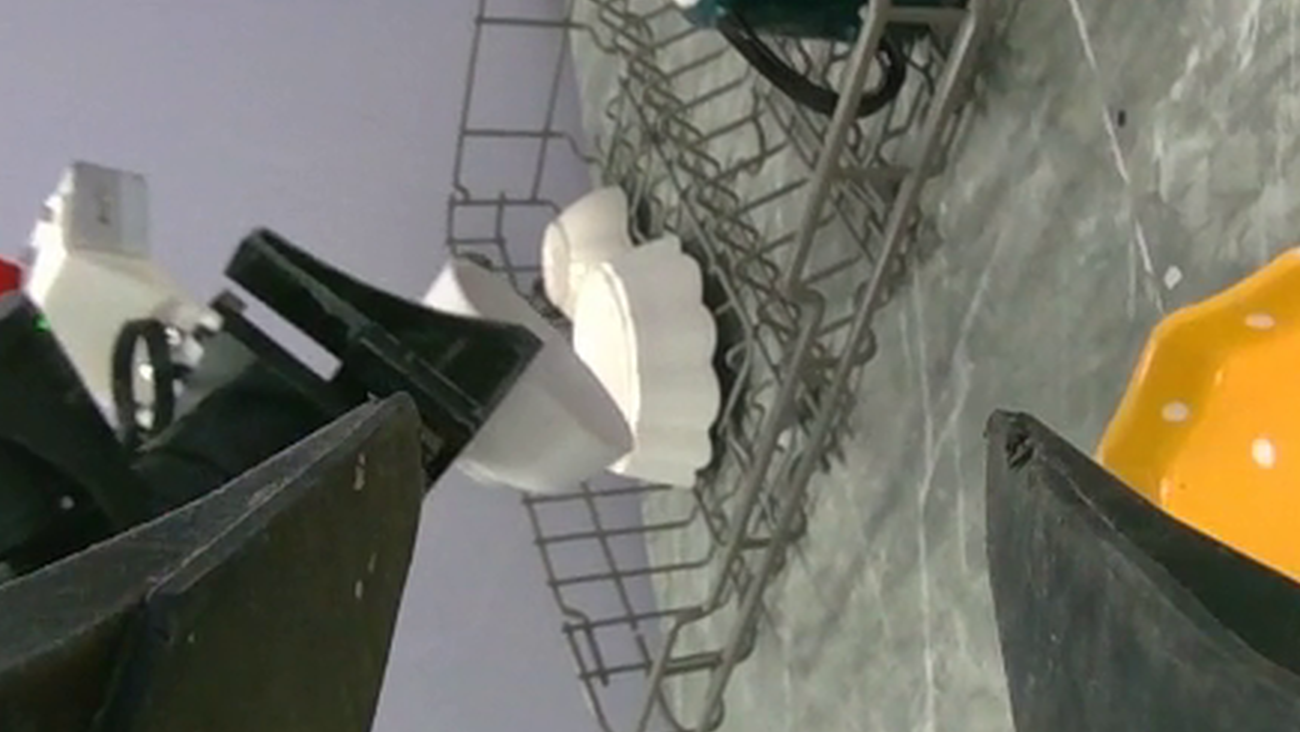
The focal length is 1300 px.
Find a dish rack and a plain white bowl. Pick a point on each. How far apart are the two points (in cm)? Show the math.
Dish rack: at (688, 159), depth ≈ 73.7 cm
Plain white bowl: at (644, 336), depth ≈ 68.0 cm
Gap in the image plane ≈ 9.9 cm
Depth gap = 73.7 − 68.0 = 5.7 cm
Total distance = √(gap in the image plane² + depth gap²) = √(9.9² + 5.7²) = 11.4 cm
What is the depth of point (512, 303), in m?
0.538
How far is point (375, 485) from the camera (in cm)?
13.2
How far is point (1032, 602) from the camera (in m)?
0.120
